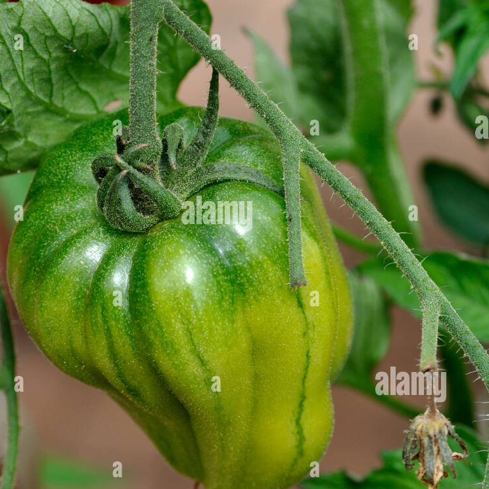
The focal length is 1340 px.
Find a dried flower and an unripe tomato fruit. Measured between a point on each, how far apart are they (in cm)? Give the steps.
Dried flower: pixel (432, 447), depth ≈ 27.8 cm
Unripe tomato fruit: pixel (191, 314), depth ≈ 29.9 cm
Offset across the image ≈ 5.7 cm
Depth offset = 29.9 - 27.8 = 2.1 cm
Straight-line distance = √(offset across the image² + depth offset²) = √(5.7² + 2.1²) = 6.1 cm
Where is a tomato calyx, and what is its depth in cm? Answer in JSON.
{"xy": [167, 178], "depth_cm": 31.4}
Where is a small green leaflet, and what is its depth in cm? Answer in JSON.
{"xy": [401, 488], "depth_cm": 35.8}
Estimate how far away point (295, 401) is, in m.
0.319
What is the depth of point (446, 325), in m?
0.296
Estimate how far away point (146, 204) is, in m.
0.314
